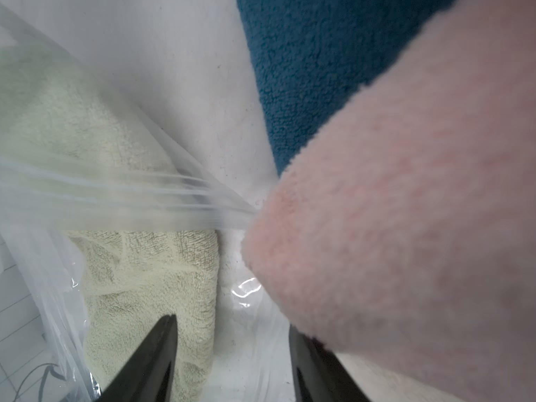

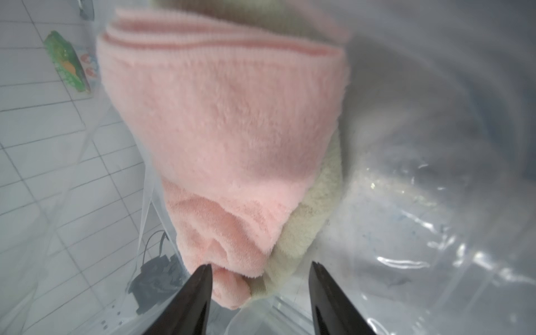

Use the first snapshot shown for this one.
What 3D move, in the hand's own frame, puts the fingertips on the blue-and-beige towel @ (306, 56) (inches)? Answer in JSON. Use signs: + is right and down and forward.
{"right_in": 1.1, "down_in": -3.6, "forward_in": 1.9}
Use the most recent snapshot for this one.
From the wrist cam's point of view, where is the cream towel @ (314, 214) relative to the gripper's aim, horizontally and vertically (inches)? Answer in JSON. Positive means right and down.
{"right_in": 1.4, "down_in": -0.2}
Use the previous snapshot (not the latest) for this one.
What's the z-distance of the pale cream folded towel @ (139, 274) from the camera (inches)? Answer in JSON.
{"result_in": 7.6}
